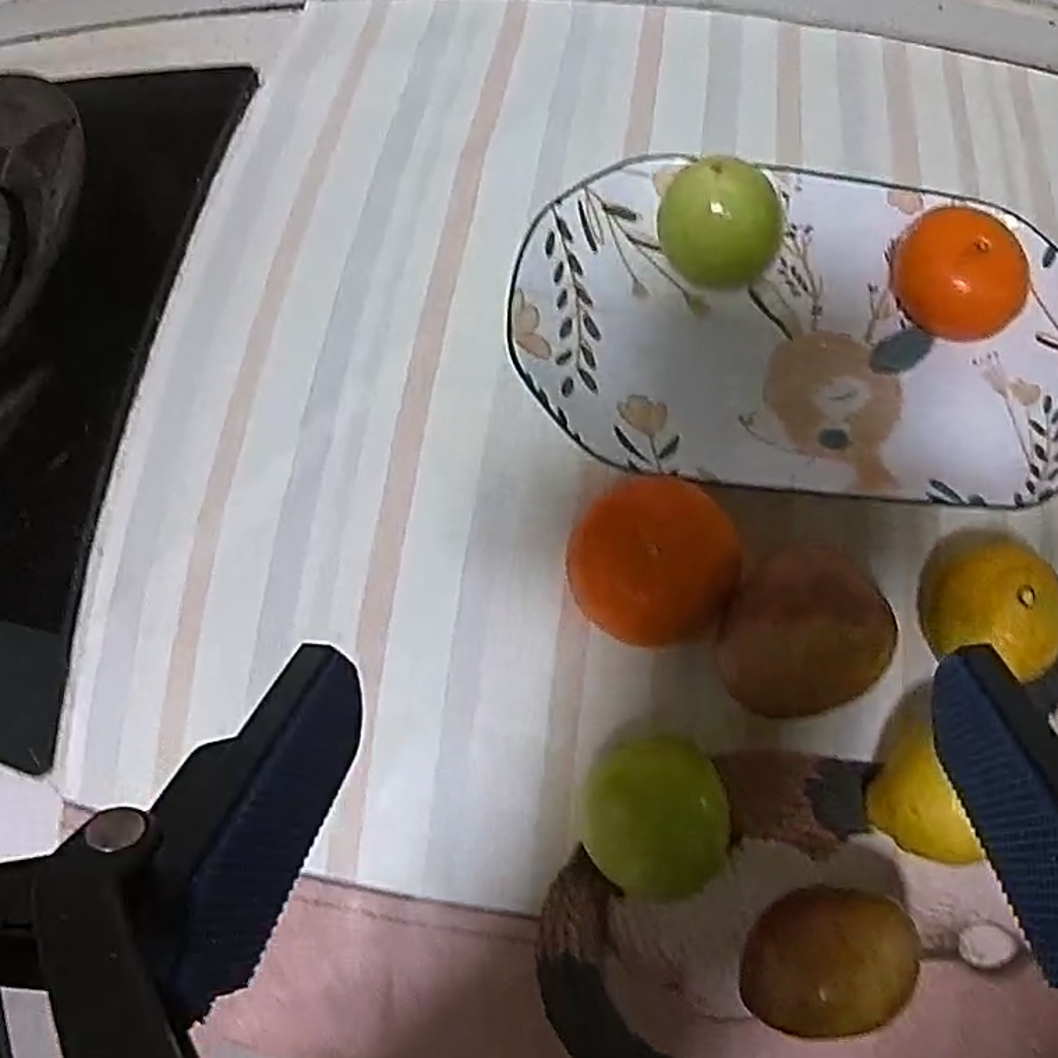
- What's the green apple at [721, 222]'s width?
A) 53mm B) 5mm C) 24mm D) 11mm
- A
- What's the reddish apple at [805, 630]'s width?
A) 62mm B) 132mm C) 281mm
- A
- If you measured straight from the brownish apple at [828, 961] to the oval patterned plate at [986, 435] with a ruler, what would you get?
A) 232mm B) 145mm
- A
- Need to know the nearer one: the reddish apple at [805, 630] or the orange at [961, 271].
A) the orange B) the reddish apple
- B
